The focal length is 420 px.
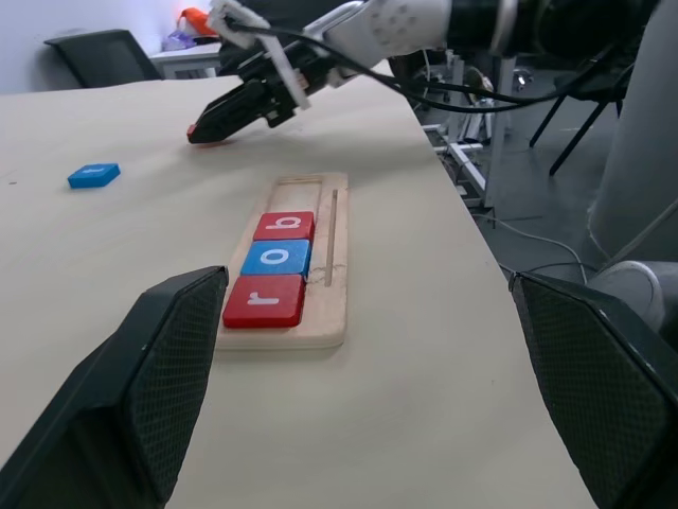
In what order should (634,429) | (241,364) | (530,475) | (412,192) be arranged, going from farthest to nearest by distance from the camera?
(412,192) → (241,364) → (530,475) → (634,429)

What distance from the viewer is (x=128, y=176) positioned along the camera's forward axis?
14.02 inches

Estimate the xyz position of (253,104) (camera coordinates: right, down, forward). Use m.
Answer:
(-0.074, -0.131, 0.359)

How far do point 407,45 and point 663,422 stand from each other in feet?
1.16

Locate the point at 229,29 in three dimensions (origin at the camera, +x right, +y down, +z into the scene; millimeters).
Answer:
(-88, -181, 329)

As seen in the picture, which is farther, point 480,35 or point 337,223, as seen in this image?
point 480,35

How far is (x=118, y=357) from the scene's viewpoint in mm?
62

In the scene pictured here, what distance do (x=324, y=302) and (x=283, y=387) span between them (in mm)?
39

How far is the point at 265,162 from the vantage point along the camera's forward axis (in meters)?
0.35

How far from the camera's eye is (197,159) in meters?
0.37

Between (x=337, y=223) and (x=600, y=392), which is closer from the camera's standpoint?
(x=600, y=392)

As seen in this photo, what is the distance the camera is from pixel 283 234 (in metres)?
0.22

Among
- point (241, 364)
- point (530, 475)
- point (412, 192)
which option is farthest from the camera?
point (412, 192)

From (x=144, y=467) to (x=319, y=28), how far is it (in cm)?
34.9

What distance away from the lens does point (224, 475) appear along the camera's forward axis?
0.12m

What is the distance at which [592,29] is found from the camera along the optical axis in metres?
0.31

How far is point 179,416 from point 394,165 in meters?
0.28

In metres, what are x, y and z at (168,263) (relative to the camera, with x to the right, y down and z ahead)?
(-0.100, 0.004, 0.244)

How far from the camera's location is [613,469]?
0.07 m

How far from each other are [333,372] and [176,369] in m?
0.10

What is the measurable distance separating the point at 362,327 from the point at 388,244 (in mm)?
69

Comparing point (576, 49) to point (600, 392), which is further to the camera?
point (576, 49)

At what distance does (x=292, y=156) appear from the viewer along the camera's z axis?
1.166ft
